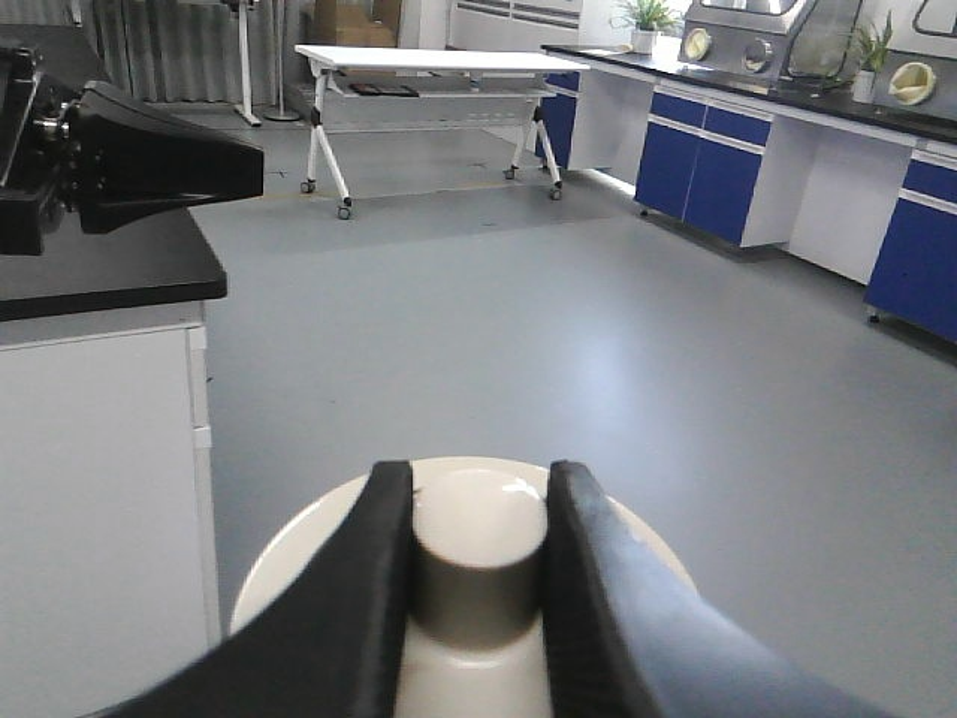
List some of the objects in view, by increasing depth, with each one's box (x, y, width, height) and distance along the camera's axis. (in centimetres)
- blue and white cabinet: [866, 150, 91, 191], 275.6 cm
- green potted plant: [852, 12, 41, 91], 306.3 cm
- blue and white cabinet: [636, 87, 151, 160], 355.7 cm

